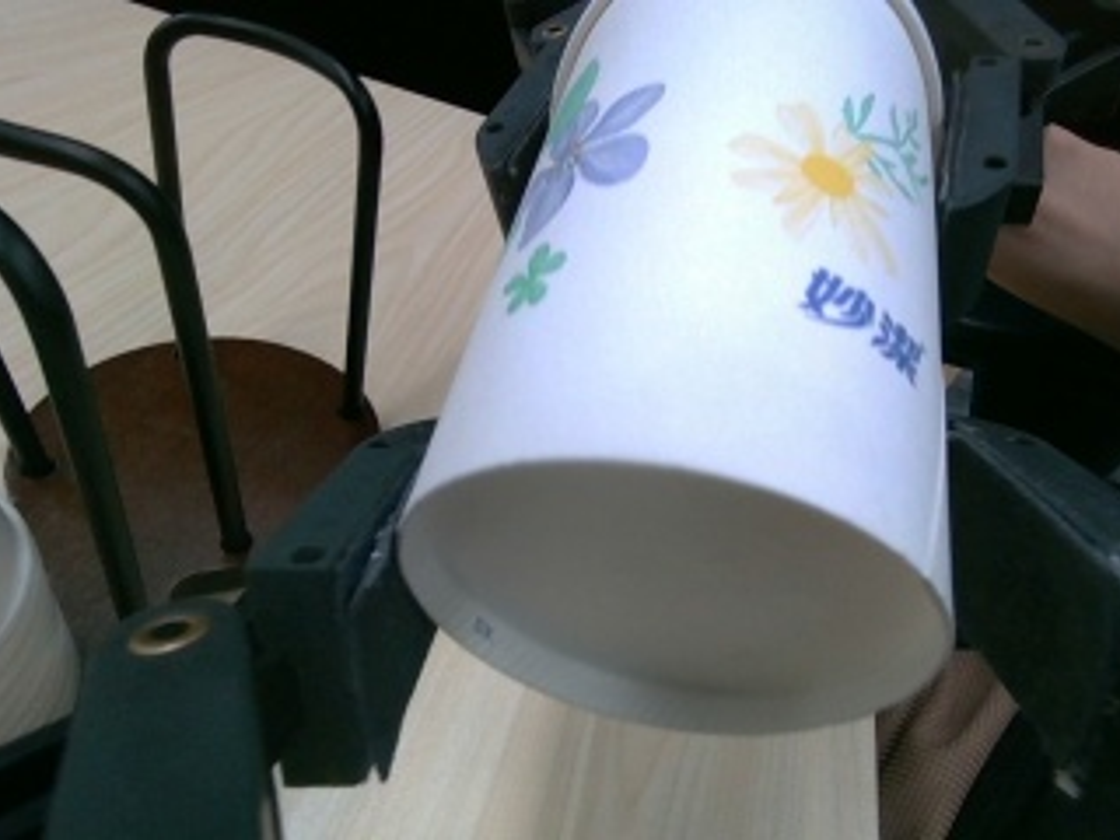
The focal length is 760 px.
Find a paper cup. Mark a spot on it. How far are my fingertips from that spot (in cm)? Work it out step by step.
Where the fingertips would meet: pixel (689, 464), depth ≈ 11.2 cm
Paper cup: pixel (673, 533), depth ≈ 6.4 cm
Forward = object depth − fingertip depth = 6.4 − 11.2 = -4.8 cm
Right of the fingertips ≈ -0.6 cm
Down from the fingertips ≈ 0.3 cm
Total distance = √(forward² + right² + down²) = √((-4.8)² + (-0.6)² + 0.3²) = 4.8 cm
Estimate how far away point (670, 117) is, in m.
0.082
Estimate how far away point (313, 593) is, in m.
0.064
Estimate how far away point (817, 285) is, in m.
0.068
